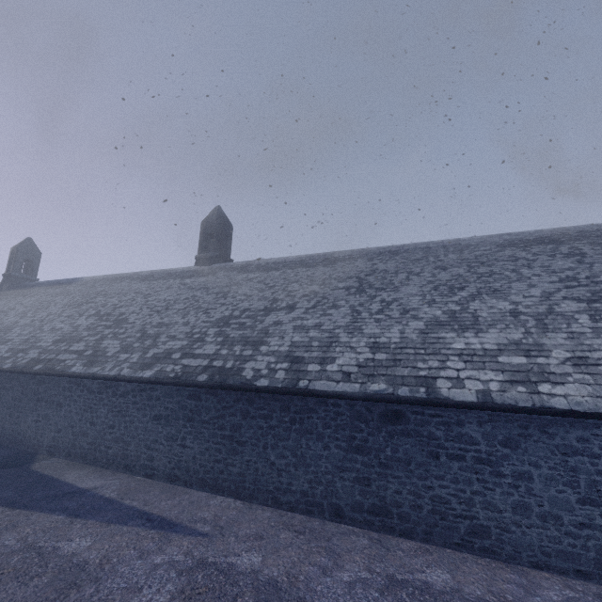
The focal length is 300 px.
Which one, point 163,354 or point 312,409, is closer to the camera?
point 312,409

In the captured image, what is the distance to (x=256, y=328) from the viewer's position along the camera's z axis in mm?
10609

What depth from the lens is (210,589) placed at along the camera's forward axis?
4.75m

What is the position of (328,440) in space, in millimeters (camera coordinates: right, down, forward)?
(673, 3386, 7297)

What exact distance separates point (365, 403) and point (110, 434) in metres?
8.43

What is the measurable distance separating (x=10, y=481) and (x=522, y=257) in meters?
17.5

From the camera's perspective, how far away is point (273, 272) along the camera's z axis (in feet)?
50.5

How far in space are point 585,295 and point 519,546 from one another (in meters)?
6.50

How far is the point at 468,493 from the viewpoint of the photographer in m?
6.09

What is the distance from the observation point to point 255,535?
6258mm

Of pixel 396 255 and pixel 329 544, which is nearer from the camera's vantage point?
pixel 329 544

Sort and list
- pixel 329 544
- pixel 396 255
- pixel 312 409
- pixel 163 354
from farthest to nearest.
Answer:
pixel 396 255 → pixel 163 354 → pixel 312 409 → pixel 329 544

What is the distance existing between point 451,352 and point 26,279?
1261 inches

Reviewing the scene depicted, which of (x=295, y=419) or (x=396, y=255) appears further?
(x=396, y=255)

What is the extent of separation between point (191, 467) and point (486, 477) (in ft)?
24.1

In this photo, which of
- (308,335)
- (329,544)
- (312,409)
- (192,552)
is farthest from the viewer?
(308,335)

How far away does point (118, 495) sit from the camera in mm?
7848

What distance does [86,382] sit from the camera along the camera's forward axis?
1074 cm

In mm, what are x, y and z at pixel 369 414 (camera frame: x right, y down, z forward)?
(1604, 2665, 7078)

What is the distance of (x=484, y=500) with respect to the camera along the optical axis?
5.98 metres

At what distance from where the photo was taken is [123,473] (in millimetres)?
9305

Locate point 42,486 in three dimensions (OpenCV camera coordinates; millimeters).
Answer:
(-7017, 5048, 8180)

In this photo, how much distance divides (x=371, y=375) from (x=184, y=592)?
526 centimetres
